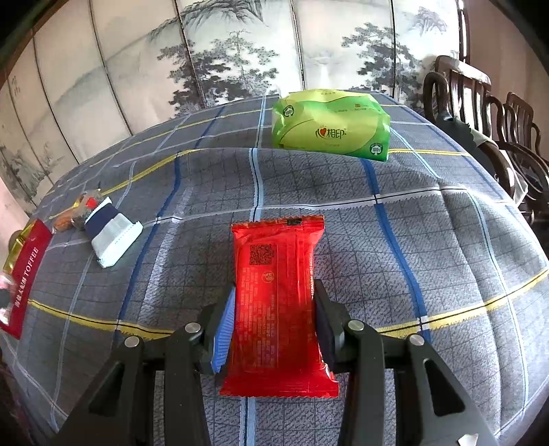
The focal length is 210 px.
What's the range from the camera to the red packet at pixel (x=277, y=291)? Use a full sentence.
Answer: The photo places the red packet at pixel (x=277, y=291) at a depth of 4 inches.
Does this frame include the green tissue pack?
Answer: yes
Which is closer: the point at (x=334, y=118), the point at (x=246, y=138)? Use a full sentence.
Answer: Comparing the point at (x=334, y=118) and the point at (x=246, y=138), the smaller distance from the camera belongs to the point at (x=334, y=118).
